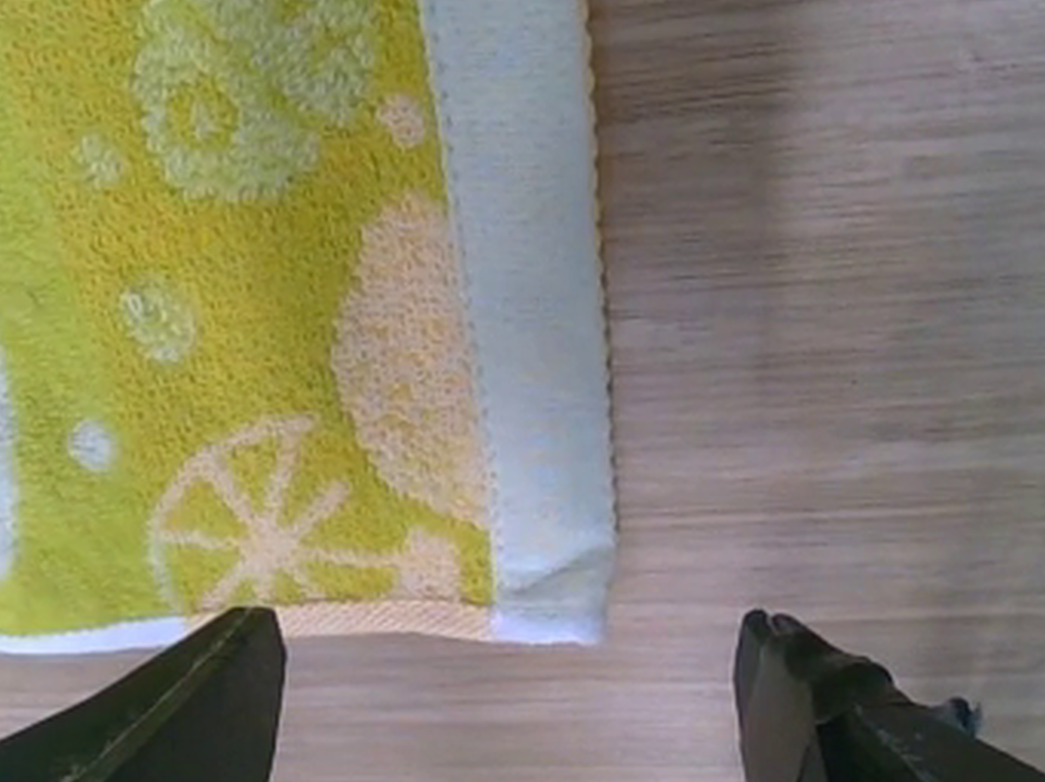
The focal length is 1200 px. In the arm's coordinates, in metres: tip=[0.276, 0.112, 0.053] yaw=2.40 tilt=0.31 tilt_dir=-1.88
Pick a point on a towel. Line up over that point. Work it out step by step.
Towel: pixel (68, 154)
Where the gripper would land: (544, 461)
Offset right in the image: about -0.065 m
Offset up in the image: about 0.045 m
Image right, in the arm's axes = (cos(yaw), sin(yaw)) = (cos(2.40), sin(2.40)) = (-0.737, 0.675)
Image up, in the arm's axes = (-sin(yaw), cos(yaw)) = (-0.675, -0.737)
Move = offset right * image right + offset up * image up = -0.065 * (-0.737, 0.675) + 0.045 * (-0.675, -0.737) = (0.018, -0.077) m
Target = tip + move = (0.276, 0.112) + (0.018, -0.077) = (0.294, 0.035) m
Length of the move = sqrt(0.018^2 + (-0.077)^2) = 0.079 m
Lined up to begin with (within 0.02 m)? 0.079 >= 0.02, so no
